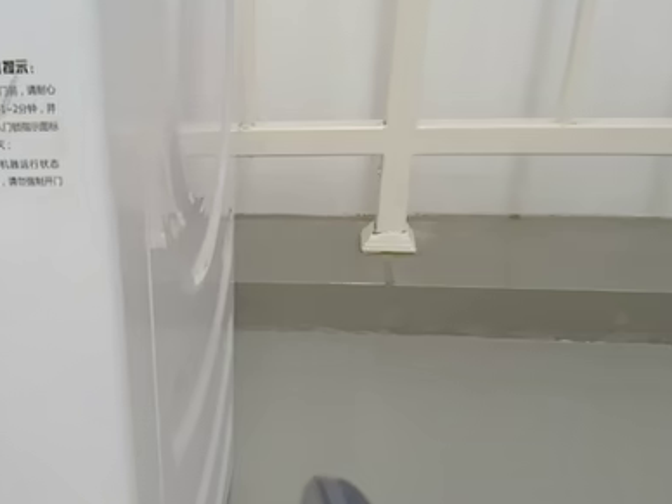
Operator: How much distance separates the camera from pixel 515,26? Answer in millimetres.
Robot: About 1151 mm from the camera.
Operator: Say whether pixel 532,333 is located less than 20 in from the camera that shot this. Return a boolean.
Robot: false
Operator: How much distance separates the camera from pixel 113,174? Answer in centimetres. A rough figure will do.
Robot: Somewhere near 31 cm.
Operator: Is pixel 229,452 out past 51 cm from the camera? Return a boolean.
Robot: true
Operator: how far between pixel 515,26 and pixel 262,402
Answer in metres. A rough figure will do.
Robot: roughly 0.55 m
